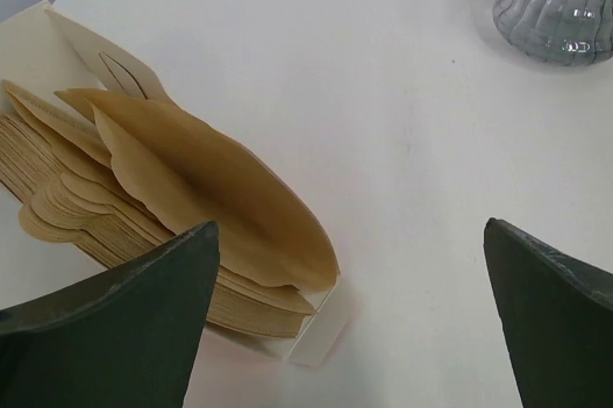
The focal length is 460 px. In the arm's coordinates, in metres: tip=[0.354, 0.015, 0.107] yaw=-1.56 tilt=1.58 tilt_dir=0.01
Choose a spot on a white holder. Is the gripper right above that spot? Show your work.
White holder: at (313, 331)
Spot straight below the gripper: (347, 342)
Error right in the image ~ -0.017 m
Error up in the image ~ 0.005 m
Image right, in the arm's axes = (cos(yaw), sin(yaw)) = (cos(-1.56), sin(-1.56)) = (0.011, -1.000)
Image up, in the arm's axes = (-sin(yaw), cos(yaw)) = (1.000, 0.011)
Move = error right * image right + error up * image up = -0.017 * (0.011, -1.000) + 0.005 * (1.000, 0.011) = (0.005, 0.017) m
Target = tip + move = (0.354, 0.015) + (0.005, 0.017) = (0.359, 0.032) m
Distance to move = sqrt(0.005**2 + 0.017**2) = 0.018 m
Lined up (within 0.02 m)? 0.018 < 0.02, so yes
